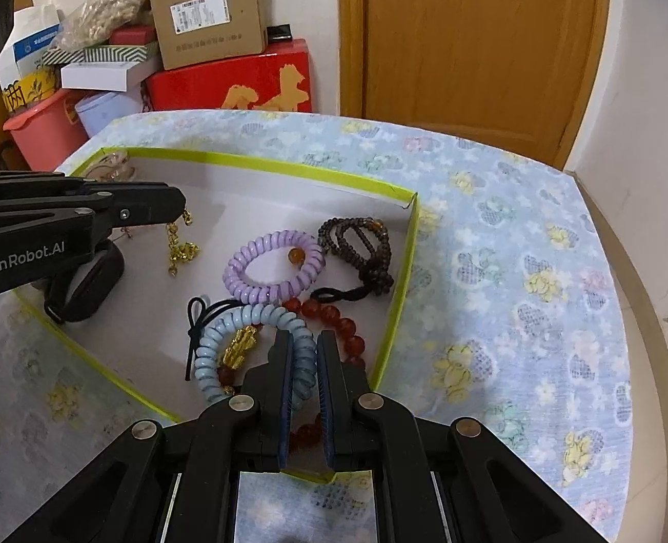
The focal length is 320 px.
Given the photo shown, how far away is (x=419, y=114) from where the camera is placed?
83.6cm

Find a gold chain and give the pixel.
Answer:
(181,246)

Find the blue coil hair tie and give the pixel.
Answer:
[254,318]

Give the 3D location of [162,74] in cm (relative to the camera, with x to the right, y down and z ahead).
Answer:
(-38.8, -46.2, 55.0)

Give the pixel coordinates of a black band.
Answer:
(89, 287)

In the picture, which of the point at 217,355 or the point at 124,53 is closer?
the point at 217,355

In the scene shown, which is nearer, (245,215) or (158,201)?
(158,201)

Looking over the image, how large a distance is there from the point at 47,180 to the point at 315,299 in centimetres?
15.3

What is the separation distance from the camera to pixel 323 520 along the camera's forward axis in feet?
0.33

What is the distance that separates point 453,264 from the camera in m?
0.18

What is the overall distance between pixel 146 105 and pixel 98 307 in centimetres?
69.1

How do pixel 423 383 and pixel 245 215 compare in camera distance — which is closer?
pixel 423 383

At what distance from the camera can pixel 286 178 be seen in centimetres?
19.1

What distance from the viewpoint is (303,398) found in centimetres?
12.0

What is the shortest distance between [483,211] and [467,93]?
799 mm

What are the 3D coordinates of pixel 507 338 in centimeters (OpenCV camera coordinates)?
(9.5, 3.6, 15.0)

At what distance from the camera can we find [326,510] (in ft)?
0.34

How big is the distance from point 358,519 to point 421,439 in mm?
66

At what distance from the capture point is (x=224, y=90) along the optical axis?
24.30 inches

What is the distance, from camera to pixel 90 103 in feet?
1.59
